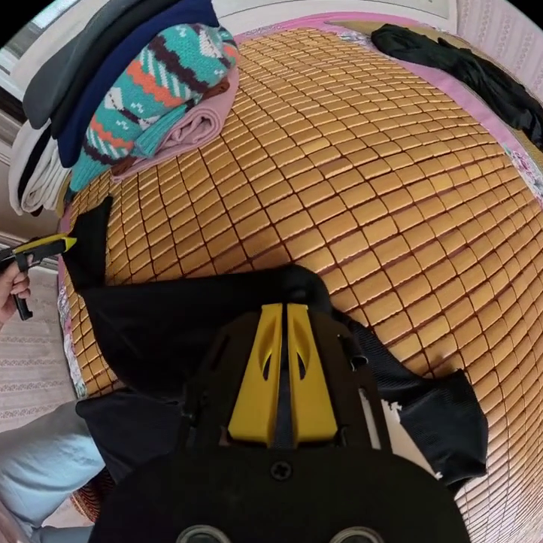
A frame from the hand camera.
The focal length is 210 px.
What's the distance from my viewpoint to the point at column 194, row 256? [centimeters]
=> 20.0cm
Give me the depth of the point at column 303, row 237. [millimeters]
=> 180mm
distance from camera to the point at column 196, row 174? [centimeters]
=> 22.9cm
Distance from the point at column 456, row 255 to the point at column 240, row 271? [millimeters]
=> 200mm
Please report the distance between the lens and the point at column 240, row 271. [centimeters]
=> 18.5cm
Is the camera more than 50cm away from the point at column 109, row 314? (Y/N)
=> N
